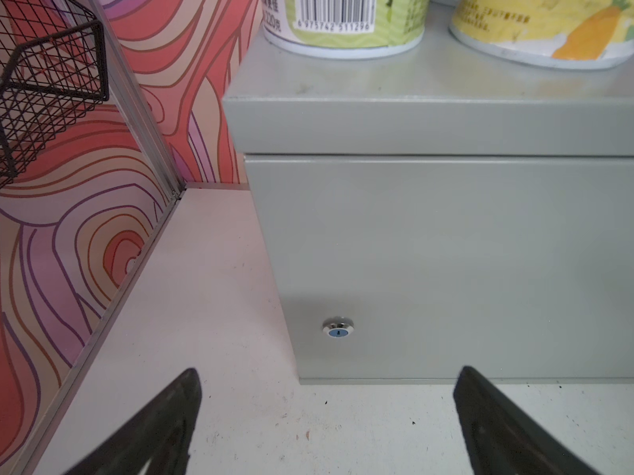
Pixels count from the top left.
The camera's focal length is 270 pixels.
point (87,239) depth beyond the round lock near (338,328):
0.231 m.
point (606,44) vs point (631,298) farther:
Point (631,298).
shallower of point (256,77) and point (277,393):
Point (256,77).
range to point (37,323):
0.379 m.
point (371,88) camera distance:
0.089 m.
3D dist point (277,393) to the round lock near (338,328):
0.195 m.
